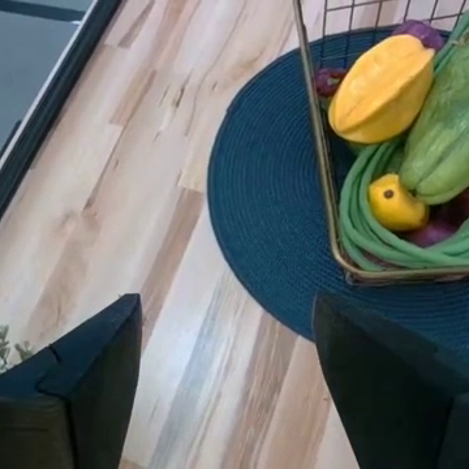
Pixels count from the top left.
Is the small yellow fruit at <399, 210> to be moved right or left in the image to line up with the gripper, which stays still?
left
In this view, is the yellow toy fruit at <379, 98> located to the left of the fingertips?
no
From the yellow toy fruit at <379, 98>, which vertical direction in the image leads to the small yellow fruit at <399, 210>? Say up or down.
down
